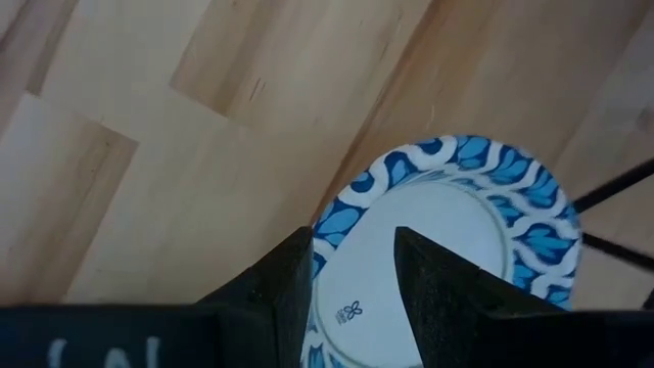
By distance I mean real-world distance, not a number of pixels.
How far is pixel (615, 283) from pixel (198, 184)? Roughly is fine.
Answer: That's roughly 0.33 m.
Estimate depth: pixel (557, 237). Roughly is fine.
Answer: Estimated at 0.19 m.
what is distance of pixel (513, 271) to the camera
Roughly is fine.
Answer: 0.21 m or so.
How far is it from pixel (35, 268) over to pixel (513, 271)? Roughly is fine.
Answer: It's about 0.26 m.
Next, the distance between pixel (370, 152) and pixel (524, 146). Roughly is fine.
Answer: ~0.11 m
